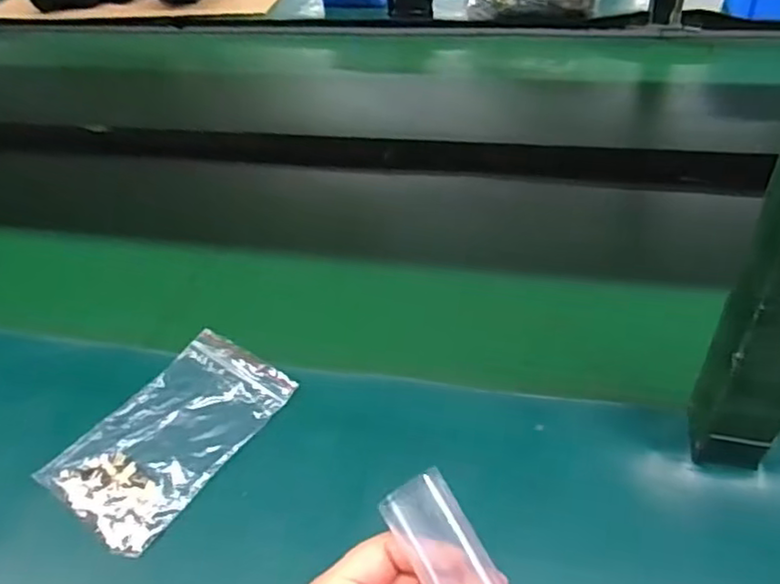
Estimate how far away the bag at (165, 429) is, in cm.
45.3
